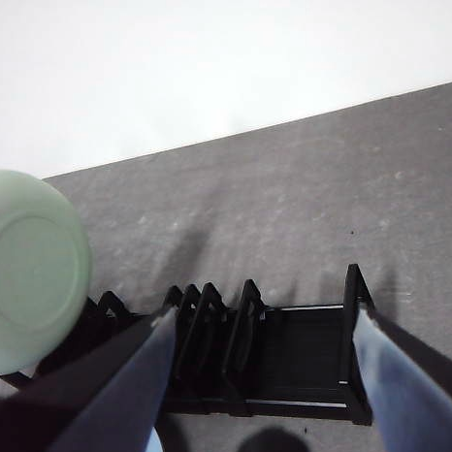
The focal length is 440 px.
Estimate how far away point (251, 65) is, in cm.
73.1
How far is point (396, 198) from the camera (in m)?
0.557
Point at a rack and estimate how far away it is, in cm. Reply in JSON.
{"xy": [297, 359], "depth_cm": 44.7}
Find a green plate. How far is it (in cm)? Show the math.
Position in the image: (16, 268)
Opposite edges: (18, 370), (22, 172)
Apparent span = √((22 - 18)² + (370 - 172)²) = 198 px
True span ≈ 17.7 cm
Distance from the camera = focal length × true span / apparent span = 440 × 17.7 / 198 = 39.3 cm
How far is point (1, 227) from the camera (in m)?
0.367
